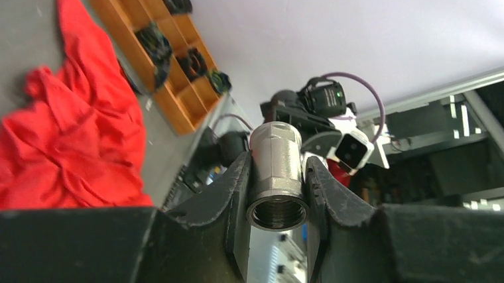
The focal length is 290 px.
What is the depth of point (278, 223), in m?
0.120
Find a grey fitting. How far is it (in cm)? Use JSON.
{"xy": [278, 208], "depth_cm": 12.0}
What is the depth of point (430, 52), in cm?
84.4
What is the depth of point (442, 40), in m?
0.818
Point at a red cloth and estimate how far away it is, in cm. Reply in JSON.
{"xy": [73, 138], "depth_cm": 43.1}
